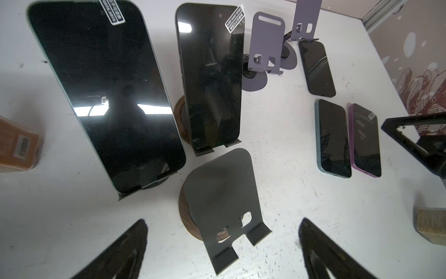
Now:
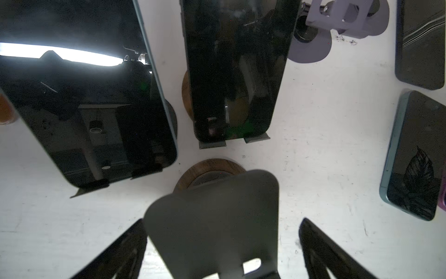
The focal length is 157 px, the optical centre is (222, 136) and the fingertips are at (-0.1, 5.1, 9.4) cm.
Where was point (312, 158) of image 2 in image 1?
[271, 152]
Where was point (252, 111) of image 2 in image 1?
[223, 128]
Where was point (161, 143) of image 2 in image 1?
[174, 152]
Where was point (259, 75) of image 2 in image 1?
[223, 102]
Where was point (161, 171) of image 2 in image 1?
[176, 172]
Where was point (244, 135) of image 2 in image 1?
[224, 142]
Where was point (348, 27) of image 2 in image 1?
[272, 68]
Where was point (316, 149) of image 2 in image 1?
[272, 146]
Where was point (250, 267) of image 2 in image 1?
[246, 220]
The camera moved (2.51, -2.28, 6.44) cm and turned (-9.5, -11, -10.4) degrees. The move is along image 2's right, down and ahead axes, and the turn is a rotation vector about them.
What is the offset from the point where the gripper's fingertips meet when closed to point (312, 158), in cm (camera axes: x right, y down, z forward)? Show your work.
Match in image 1: (271, 152)
Lens distortion: small
Without the rotation = (271, 152) rotated by (9.5, 11, 10.4) degrees = (304, 138)
Parallax in y = 138 - 158 = -20 px
Pixels from centre = 138 - 136 = 2 px
Depth = (focal length * move down - pixels from centre * move ahead) / parallax = (157 * (-2.28) - 2 * 6.44) / (-20) = (-357.96 - 12.88) / (-20) = -370.84 / (-20) = 18.5 cm
Right of the camera = (x - centre x) * depth / focal length = (312 - 222) * 18.5 / 157 = 10.6 cm
Down from the camera = (y - centre y) * depth / focal length = (158 - 136) * 18.5 / 157 = 2.6 cm
Offset = (right, down, depth) - fingertips = (10.6, 2.6, 18.5) - (-0.1, 5.1, 9.4) = (10.7, -2.5, 9.1) cm
Would closing now pinch that exact spot? no
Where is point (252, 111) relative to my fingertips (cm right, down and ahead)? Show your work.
Match in image 1: (223, 128)
Lens distortion: small, but non-square pixels can throw off triangulation
Estimated depth ~ 13.4 cm
Right of the camera = (x - centre x) * depth / focal length = (252 - 222) * 13.4 / 157 = 2.6 cm
Down from the camera = (y - centre y) * depth / focal length = (111 - 136) * 13.4 / 157 = -2.1 cm
Offset = (right, down, depth) - fingertips = (2.6, -2.1, 13.4) - (-0.1, 5.1, 9.4) = (2.7, -7.2, 4.0) cm
Would closing now pinch that exact spot? no
